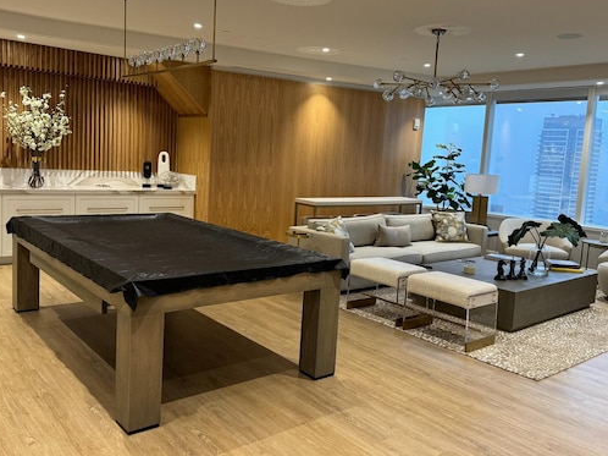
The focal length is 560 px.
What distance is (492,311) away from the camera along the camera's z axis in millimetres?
5296

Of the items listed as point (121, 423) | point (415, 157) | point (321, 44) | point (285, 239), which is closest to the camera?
point (121, 423)

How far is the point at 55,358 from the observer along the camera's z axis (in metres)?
3.72

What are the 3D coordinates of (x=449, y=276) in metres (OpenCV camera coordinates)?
(1.21, 0.41, 4.68)

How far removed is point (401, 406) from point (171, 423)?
1.32m

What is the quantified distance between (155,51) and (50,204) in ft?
10.3

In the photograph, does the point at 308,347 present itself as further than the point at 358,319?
No

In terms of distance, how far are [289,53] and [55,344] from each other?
4603 mm

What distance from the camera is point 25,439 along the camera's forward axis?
2724 mm

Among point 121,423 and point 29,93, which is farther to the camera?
point 29,93

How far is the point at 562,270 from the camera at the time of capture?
5.71 metres

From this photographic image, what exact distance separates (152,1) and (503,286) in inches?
154

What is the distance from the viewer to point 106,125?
7194 millimetres

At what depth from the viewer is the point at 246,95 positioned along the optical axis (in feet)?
24.1

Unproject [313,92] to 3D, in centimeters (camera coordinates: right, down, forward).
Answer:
(13, -197, 803)

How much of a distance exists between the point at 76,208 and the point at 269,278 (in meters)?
4.28

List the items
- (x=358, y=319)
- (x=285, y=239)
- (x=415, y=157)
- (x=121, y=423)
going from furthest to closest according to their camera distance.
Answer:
1. (x=415, y=157)
2. (x=285, y=239)
3. (x=358, y=319)
4. (x=121, y=423)

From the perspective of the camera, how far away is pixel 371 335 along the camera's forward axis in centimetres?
454

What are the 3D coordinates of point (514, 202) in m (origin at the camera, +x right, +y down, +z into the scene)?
(3.37, -0.41, 8.98)

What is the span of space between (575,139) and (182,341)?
6.70 m

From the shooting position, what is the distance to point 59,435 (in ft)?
9.12

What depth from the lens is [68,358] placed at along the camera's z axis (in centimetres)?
374

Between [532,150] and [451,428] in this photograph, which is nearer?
[451,428]
